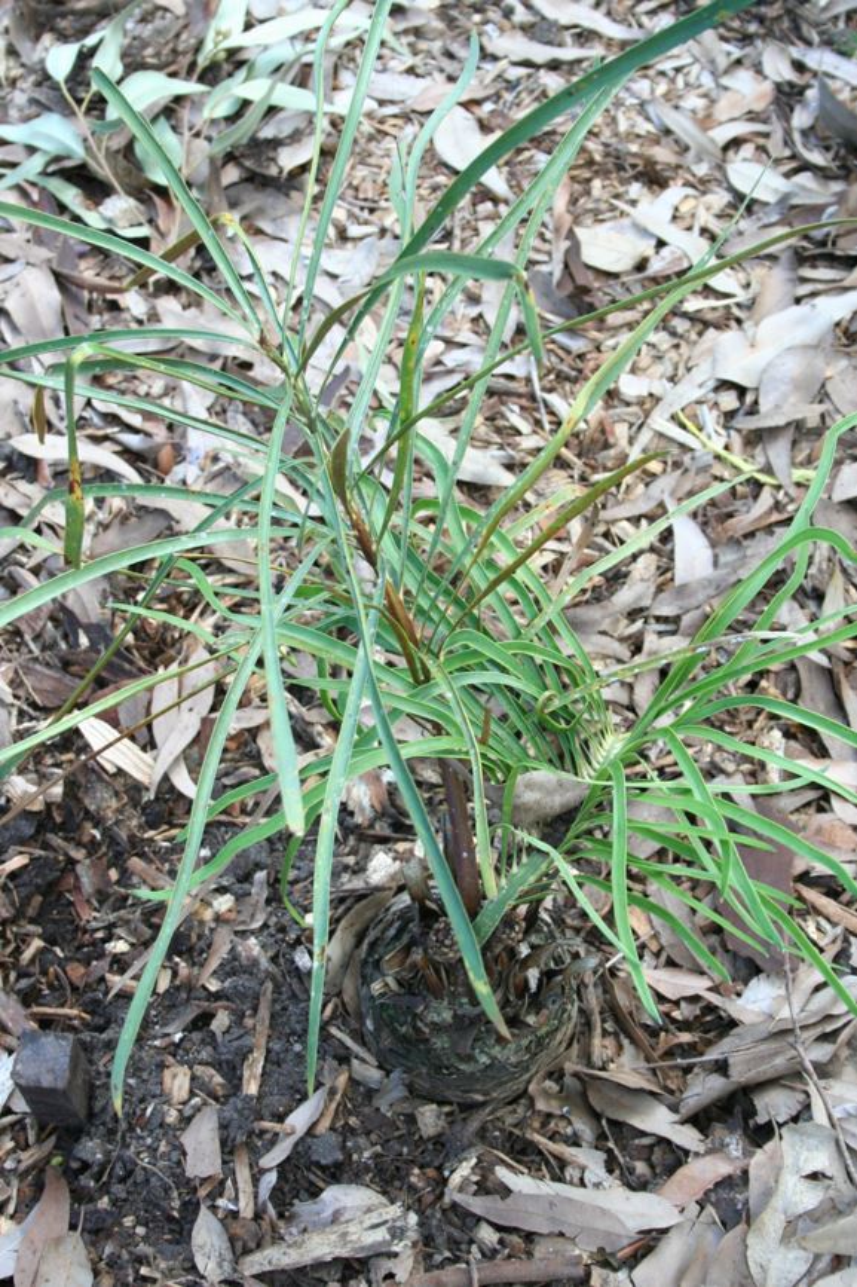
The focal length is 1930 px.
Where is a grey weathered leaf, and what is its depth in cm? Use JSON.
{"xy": [535, 49], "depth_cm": 178.8}
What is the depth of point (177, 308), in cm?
158.9
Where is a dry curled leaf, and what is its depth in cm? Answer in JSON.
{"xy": [211, 1247], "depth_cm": 112.5}
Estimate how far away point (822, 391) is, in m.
1.520
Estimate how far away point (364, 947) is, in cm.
122.0
